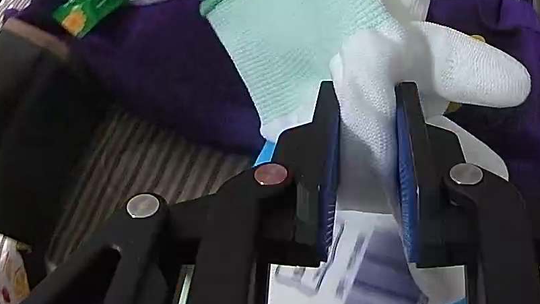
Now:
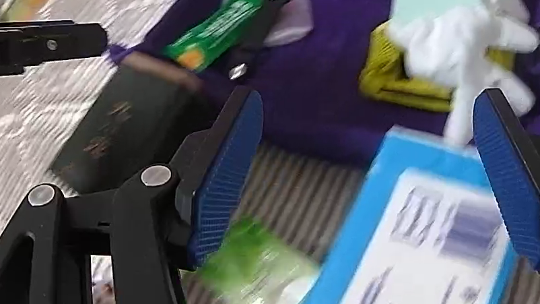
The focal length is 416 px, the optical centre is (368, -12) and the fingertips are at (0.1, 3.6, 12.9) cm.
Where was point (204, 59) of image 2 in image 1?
[87, 21]
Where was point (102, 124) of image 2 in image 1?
out of view
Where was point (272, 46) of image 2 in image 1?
[165, 0]
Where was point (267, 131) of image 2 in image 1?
[144, 108]
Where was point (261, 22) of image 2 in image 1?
out of view
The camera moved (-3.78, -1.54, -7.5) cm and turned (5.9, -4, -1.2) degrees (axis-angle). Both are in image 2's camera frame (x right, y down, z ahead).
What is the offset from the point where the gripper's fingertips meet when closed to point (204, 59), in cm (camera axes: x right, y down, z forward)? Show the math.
In image 1: (87, 21)
Lens distortion: too large to triangulate
Estimated depth ≈ 32.1 cm
Right of the camera ≈ -13.5 cm
Down from the camera ≈ 5.9 cm
Offset = (right, down, depth) − fingertips = (-13.5, 5.9, 32.1) − (0.1, 3.6, 12.9) = (-13.6, 2.3, 19.2) cm
If I closed now, would that point be between the fingertips? no
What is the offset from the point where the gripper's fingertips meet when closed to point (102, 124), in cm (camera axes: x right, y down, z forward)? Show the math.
In image 1: out of view, so can't triangulate
Estimated depth ≈ 23.6 cm
Right of the camera ≈ -18.6 cm
Down from the camera ≈ 9.5 cm
Offset = (right, down, depth) − fingertips = (-18.6, 9.5, 23.6) − (0.1, 3.6, 12.9) = (-18.7, 5.9, 10.7) cm
If I closed now, would that point be between the fingertips? no
